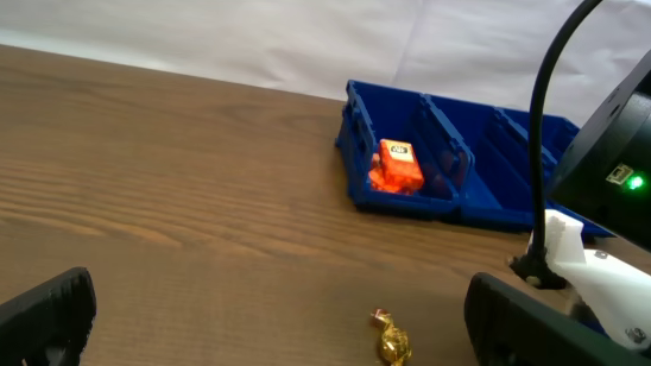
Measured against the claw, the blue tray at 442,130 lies right.
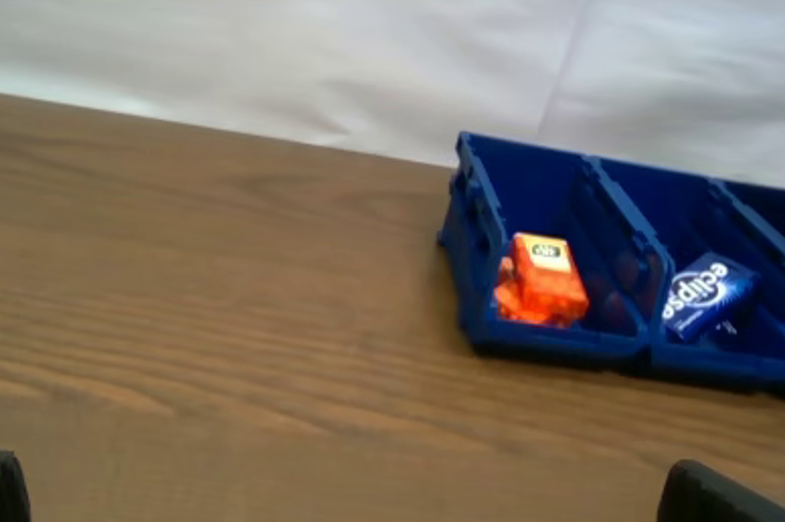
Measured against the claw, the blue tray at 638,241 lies right.
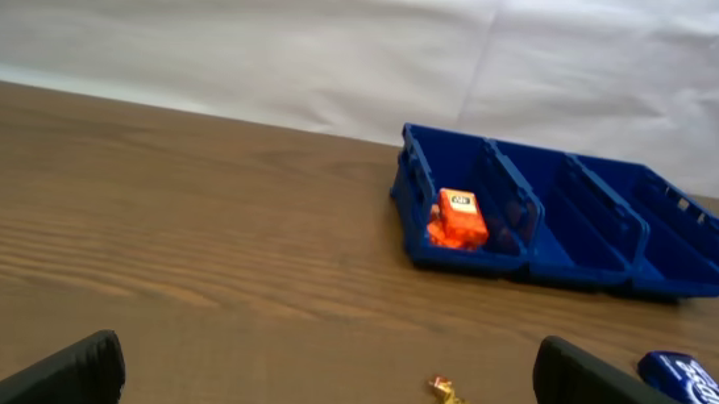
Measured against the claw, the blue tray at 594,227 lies right.
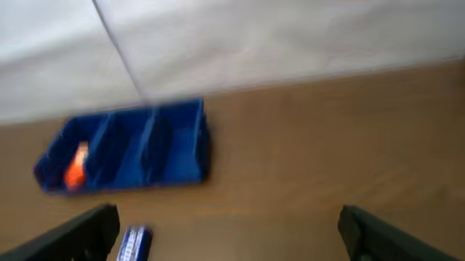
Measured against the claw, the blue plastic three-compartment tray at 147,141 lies left.
